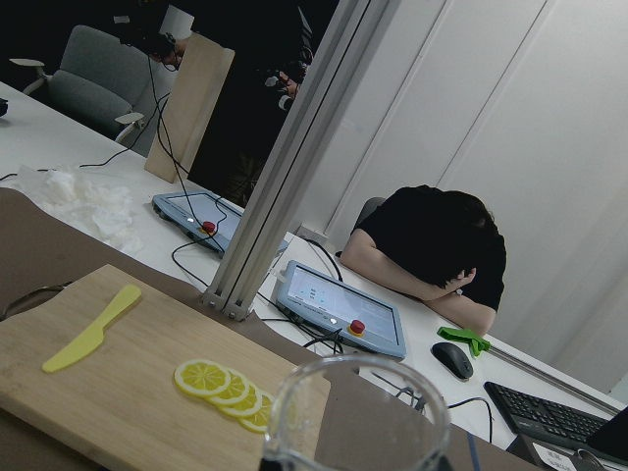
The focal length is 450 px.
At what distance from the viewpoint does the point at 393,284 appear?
127.9 cm

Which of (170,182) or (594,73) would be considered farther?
(594,73)

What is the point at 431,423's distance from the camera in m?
0.174

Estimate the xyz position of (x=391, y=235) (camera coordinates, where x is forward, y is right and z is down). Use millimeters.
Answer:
(1308, 219, 6)

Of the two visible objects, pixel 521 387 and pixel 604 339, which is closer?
pixel 521 387

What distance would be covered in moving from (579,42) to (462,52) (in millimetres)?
541

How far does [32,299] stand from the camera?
505 millimetres

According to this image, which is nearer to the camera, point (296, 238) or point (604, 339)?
point (296, 238)

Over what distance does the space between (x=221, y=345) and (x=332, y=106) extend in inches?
12.54

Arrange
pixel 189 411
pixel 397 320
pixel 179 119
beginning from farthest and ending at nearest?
pixel 179 119, pixel 397 320, pixel 189 411

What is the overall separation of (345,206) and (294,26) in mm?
1484

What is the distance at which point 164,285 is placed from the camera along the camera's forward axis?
63.2 centimetres

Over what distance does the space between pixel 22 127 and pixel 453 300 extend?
1240 millimetres

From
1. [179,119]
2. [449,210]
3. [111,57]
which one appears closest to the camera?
[179,119]

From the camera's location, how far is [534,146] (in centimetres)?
231.6

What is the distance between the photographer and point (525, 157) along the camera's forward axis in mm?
2337

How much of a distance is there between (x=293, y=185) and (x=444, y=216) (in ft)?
2.705

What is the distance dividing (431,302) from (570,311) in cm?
144.3

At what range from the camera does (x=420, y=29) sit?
2.231 m

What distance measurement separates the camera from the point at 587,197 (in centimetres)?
234.9

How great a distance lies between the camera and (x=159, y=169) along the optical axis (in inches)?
49.77

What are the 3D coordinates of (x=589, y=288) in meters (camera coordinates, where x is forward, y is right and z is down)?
(2.295, 1.389, 0.279)

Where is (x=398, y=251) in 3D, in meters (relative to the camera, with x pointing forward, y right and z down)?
(1.293, 0.238, 0.051)
